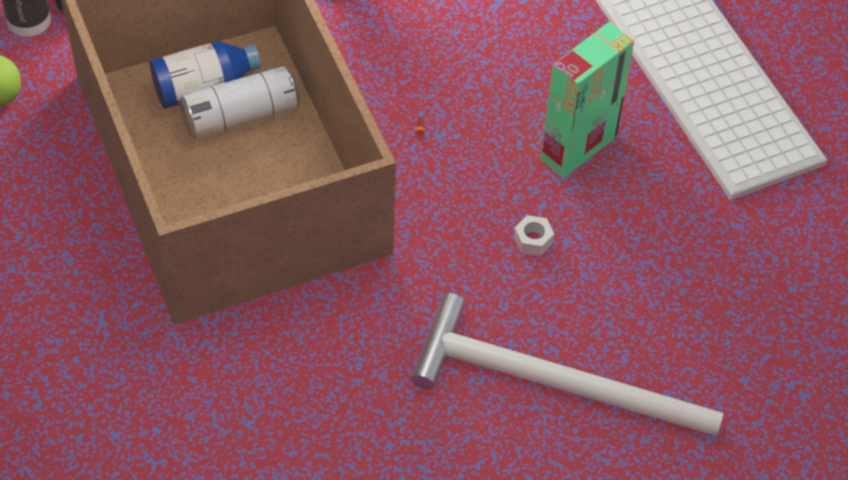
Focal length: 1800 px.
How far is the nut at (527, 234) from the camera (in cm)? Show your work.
Physical size ≈ 4.3 cm
Edge pixels: (514, 233), (552, 238)
Size in the image = √((552 − 514)² + (238 − 233)²) = 38 px
Distance = focal length × physical size ÷ size in the image = 1800 × 4.3 ÷ 38 = 203.7 cm
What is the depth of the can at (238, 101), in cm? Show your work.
Physical size ≈ 13.7 cm
Edge pixels: (183, 118), (296, 85)
Size in the image = √((296 − 183)² + (118 − 85)²) = 118 px
Distance = focal length × physical size ÷ size in the image = 1800 × 13.7 ÷ 118 = 209.0 cm
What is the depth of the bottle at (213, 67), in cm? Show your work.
Physical size ≈ 13.0 cm
Edge pixels: (154, 85), (258, 55)
Size in the image = √((258 − 154)² + (85 − 55)²) = 108 px
Distance = focal length × physical size ÷ size in the image = 1800 × 13.0 ÷ 108 = 216.7 cm
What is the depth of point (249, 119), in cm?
211.4
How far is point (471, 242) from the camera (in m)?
2.054
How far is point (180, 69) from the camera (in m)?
2.110
